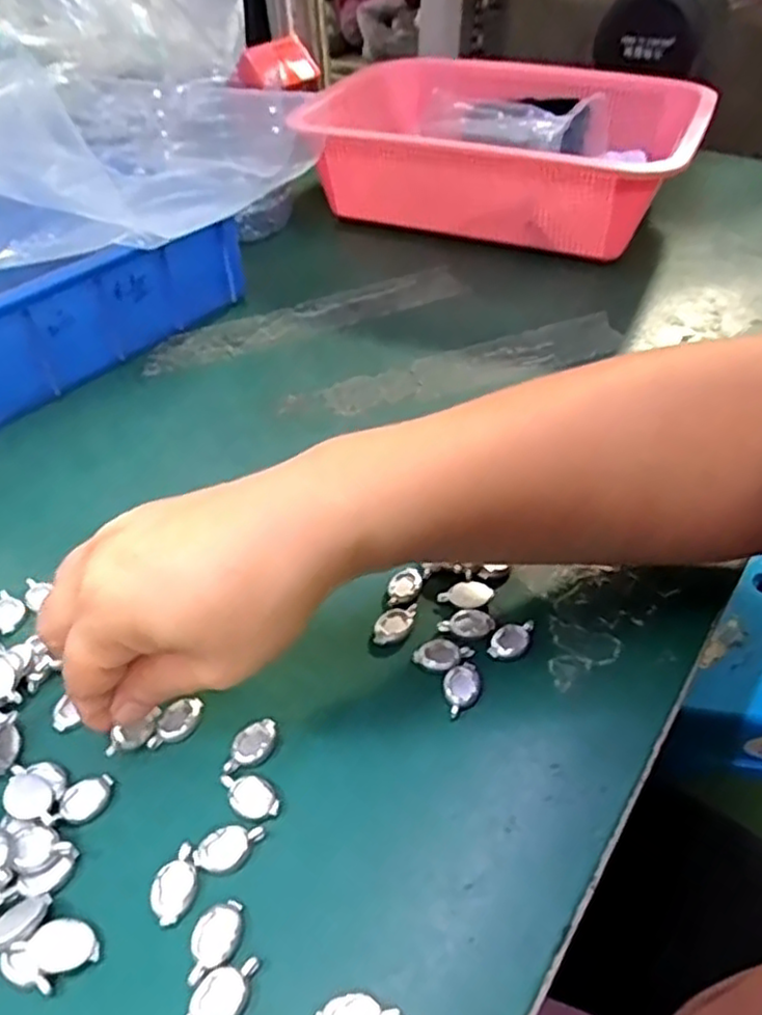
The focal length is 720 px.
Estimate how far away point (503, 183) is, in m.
0.54
